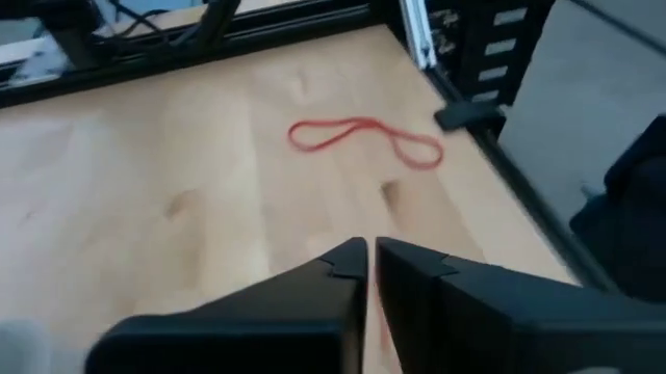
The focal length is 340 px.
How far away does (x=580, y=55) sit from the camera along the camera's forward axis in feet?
4.945

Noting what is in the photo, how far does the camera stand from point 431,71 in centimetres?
35.1

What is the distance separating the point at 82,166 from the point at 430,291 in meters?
0.362

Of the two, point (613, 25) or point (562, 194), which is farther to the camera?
point (613, 25)

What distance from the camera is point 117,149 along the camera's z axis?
32.6 cm

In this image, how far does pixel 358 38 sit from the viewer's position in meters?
0.408

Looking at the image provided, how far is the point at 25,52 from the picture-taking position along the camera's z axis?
432 millimetres

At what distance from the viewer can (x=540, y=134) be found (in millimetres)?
1226

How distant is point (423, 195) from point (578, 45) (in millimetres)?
1826

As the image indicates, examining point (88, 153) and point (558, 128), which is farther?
point (558, 128)

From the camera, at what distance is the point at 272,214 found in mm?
257

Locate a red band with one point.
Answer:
(365, 123)

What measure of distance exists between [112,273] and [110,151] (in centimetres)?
14.2

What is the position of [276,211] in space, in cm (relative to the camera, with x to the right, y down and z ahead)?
(-4.6, 1.5, 25.9)

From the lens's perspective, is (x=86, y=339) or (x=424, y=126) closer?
(x=86, y=339)

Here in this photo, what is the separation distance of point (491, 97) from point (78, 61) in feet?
1.854

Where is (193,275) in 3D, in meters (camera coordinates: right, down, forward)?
(-0.099, 0.058, 0.232)

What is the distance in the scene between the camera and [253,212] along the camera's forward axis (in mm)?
261
